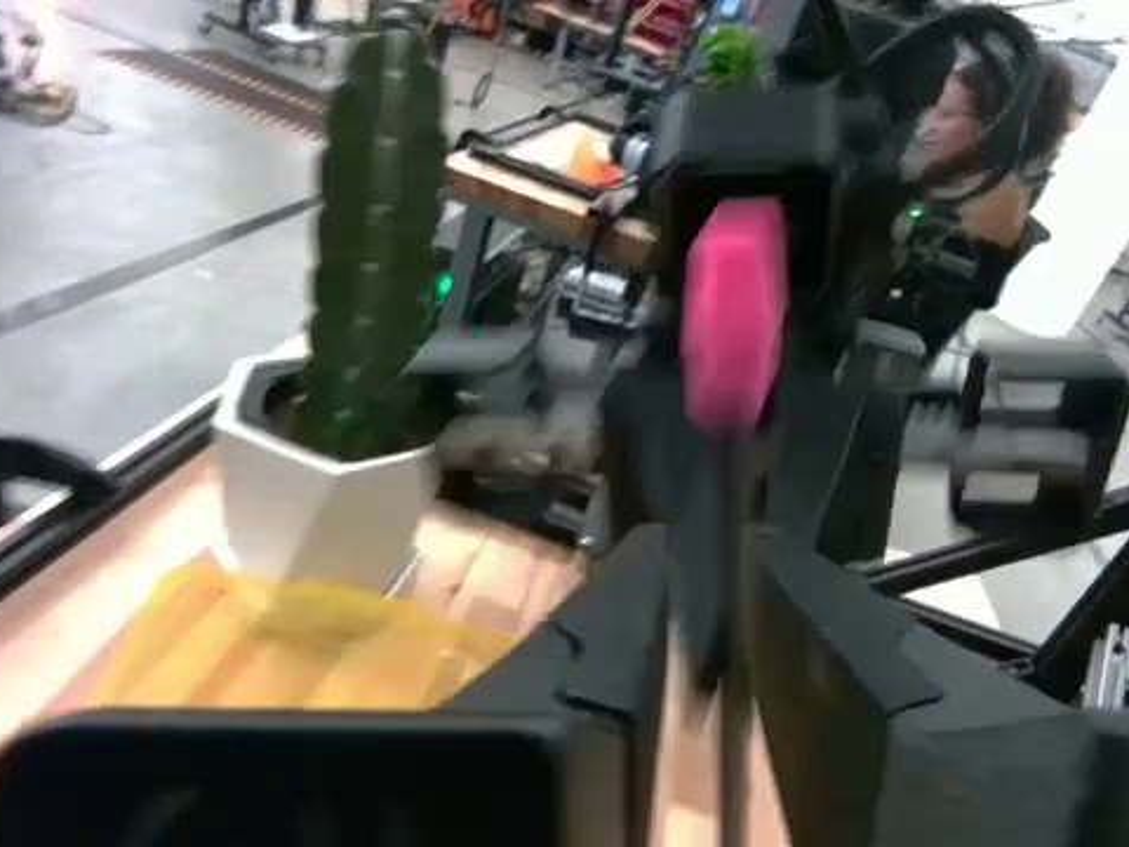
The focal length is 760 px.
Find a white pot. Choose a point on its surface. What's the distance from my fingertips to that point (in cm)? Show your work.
Where the fingertips would meet: at (717, 563), depth ~ 11.0 cm
White pot: at (321, 514), depth ~ 42.2 cm
Forward = object depth - fingertip depth = 42.2 - 11.0 = 31.2 cm
Right of the fingertips ~ -19.1 cm
Down from the fingertips ~ 2.8 cm
Straight-line distance = sqrt(forward**2 + right**2 + down**2) = sqrt(31.2**2 + (-19.1)**2 + 2.8**2) = 36.7 cm
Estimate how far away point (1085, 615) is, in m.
0.609
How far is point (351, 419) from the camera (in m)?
0.440
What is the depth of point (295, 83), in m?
4.933
